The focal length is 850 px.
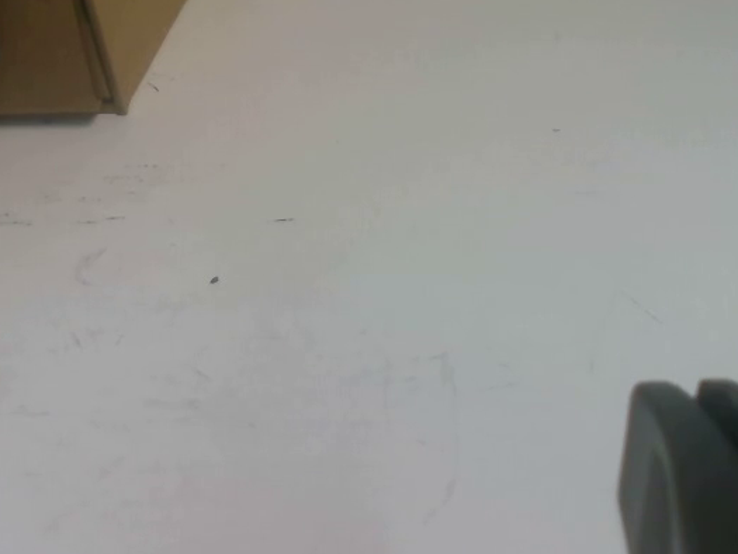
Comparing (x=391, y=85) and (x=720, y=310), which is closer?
(x=720, y=310)

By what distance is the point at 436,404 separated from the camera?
0.940 feet

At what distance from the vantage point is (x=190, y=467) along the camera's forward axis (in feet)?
0.893

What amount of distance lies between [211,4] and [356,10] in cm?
9.5

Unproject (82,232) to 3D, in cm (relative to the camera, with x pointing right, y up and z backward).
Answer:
(-12.5, 1.9, -37.1)

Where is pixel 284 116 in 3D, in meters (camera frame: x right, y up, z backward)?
(-0.044, 0.083, -0.439)

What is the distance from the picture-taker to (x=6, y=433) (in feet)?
0.939

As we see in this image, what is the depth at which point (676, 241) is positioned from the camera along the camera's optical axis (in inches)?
13.64

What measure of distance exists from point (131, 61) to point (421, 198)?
0.183 metres

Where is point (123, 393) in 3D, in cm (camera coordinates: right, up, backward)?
(-8.6, -4.1, -29.8)

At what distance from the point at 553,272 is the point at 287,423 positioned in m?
0.124

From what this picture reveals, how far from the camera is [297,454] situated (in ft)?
0.897

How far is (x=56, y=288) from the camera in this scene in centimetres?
34.2

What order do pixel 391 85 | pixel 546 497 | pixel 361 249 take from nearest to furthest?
pixel 546 497 → pixel 361 249 → pixel 391 85

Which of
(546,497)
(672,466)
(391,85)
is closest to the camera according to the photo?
(672,466)

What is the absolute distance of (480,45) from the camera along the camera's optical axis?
486 millimetres

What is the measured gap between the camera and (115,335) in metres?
0.320

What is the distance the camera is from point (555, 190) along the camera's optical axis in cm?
37.7

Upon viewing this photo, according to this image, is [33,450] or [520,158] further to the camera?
[520,158]

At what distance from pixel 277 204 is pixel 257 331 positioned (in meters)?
0.081

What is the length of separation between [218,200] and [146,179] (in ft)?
0.136

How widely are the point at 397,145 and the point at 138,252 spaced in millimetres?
134

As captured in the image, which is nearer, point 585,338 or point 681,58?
point 585,338
